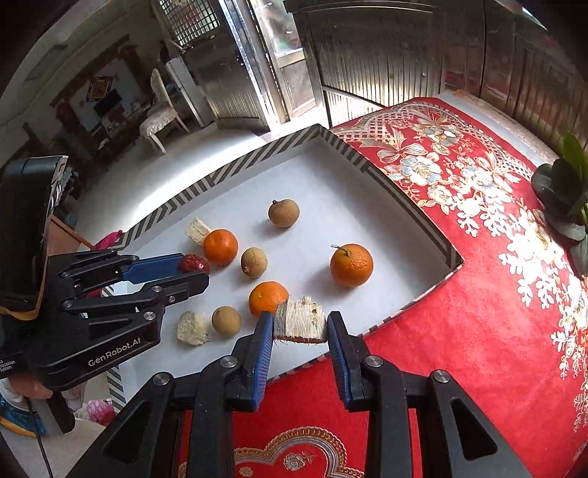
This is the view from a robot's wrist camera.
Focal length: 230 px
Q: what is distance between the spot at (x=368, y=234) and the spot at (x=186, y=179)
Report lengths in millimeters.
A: ~1883 millimeters
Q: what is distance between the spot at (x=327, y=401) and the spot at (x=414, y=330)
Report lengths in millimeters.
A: ~84 millimeters
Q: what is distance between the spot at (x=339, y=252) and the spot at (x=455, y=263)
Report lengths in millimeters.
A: ~90 millimeters
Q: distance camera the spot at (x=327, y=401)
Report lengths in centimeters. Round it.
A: Close to 14 centimeters.
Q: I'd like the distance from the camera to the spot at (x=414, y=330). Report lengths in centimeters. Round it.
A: Its depth is about 15 centimeters.
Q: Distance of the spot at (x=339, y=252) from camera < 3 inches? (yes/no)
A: No.
